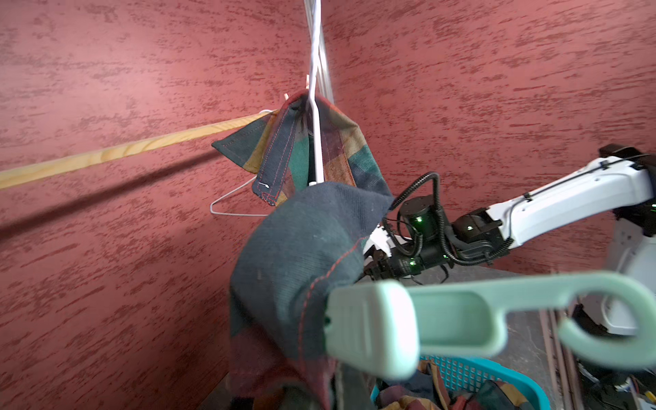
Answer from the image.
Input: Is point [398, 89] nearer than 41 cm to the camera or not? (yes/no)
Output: no
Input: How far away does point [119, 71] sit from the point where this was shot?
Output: 42.0 cm or so.
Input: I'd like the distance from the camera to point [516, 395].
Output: I'd estimate 38.9 cm.
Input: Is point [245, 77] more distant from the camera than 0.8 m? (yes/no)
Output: no
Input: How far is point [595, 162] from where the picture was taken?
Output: About 33.8 cm from the camera.
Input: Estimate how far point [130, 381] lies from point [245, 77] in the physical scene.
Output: About 70.9 cm.
